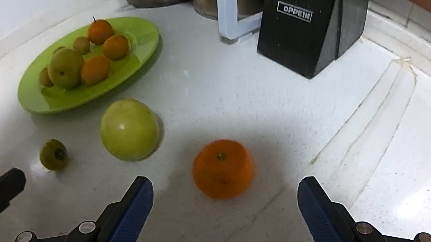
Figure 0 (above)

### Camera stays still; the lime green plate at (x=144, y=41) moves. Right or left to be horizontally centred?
Right.

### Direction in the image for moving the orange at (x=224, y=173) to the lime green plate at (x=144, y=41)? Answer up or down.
Up.

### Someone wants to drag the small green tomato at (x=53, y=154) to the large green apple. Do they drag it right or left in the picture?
Right.

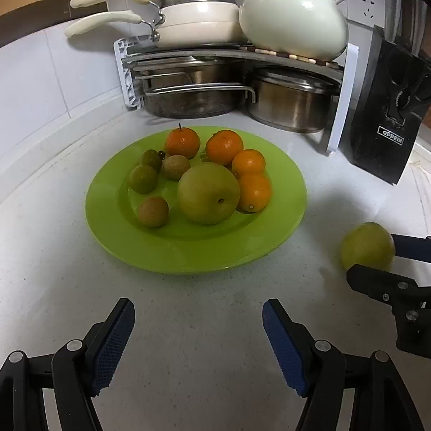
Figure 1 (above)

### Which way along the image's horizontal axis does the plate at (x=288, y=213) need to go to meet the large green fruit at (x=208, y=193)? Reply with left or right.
Left.

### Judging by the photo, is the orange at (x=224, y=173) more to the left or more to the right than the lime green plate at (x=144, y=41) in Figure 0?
Right.

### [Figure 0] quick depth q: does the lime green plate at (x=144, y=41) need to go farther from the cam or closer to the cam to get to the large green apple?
Closer.

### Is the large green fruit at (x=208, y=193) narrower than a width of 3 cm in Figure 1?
No.

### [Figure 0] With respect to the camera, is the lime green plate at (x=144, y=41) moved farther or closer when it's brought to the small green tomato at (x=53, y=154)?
Closer.

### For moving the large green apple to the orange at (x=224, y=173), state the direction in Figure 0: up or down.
Down.

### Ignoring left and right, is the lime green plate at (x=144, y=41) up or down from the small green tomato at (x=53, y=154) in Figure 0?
Up.

